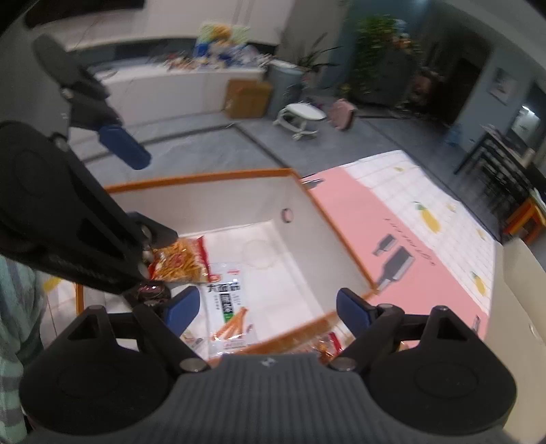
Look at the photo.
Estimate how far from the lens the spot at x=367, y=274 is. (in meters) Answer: 0.266
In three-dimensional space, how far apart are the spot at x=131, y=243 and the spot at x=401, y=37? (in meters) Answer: 3.742
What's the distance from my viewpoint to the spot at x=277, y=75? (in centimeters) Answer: 145.5
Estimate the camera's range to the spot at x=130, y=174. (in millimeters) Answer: 975
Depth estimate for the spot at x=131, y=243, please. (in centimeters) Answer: 9.4
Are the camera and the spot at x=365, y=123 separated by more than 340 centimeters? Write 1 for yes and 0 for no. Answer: 0
